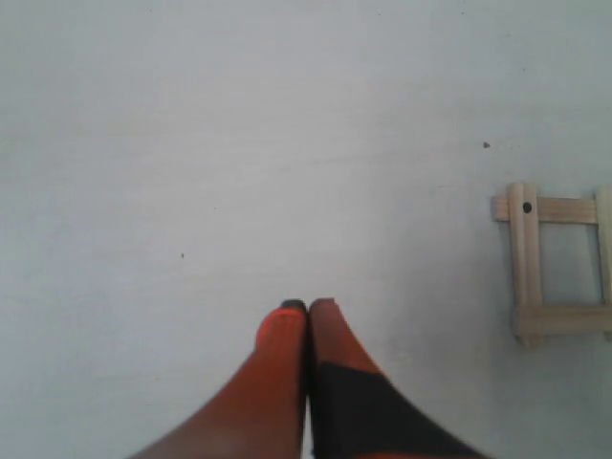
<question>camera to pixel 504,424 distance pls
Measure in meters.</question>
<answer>I'd say 0.307 m.</answer>
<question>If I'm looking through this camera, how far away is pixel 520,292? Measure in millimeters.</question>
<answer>I'd estimate 319 mm.</answer>
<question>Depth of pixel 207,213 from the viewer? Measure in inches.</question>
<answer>11.1 in from the camera.</answer>
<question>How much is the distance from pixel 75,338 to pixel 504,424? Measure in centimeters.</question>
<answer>Around 26.6 cm, point to point.</answer>
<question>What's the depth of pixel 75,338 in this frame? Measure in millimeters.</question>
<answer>About 251 mm.</answer>
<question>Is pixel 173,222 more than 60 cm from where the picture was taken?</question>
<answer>no</answer>
